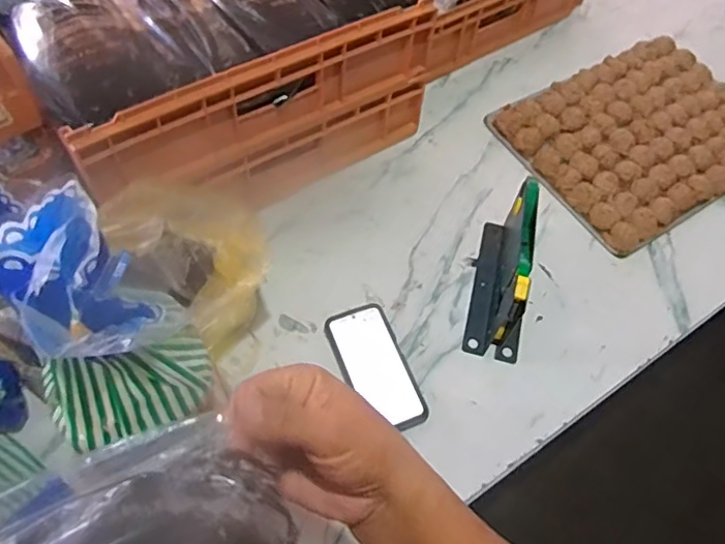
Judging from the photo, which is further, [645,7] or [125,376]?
[645,7]

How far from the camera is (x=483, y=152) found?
37.47 inches

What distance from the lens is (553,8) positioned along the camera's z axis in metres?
1.109

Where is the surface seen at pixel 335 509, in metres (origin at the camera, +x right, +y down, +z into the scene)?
(-0.015, 0.135, 0.332)

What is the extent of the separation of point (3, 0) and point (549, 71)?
84.1cm

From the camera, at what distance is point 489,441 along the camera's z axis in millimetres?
700

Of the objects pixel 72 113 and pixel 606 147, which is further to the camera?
pixel 606 147

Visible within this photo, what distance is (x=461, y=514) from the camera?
0.331 metres

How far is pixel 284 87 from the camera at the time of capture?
71.6cm

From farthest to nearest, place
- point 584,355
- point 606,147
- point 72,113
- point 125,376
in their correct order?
point 606,147
point 584,355
point 72,113
point 125,376

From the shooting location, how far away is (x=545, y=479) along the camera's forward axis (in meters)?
1.697

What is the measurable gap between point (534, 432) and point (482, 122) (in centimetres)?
53.1

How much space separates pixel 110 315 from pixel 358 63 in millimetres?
509

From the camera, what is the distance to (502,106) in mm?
998

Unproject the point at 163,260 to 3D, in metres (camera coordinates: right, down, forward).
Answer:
(-0.250, -0.015, 0.749)

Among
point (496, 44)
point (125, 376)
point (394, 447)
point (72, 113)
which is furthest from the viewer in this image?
point (496, 44)

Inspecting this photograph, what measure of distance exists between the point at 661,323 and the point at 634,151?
1.021 ft

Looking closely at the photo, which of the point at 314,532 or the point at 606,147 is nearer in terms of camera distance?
the point at 314,532

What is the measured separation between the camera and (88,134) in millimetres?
606

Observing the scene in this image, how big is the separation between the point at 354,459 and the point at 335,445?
1.3 centimetres

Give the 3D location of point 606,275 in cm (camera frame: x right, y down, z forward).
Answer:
(35.6, 0.5, 83.6)

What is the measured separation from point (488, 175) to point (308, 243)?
312mm

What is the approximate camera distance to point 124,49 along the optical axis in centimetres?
67.1
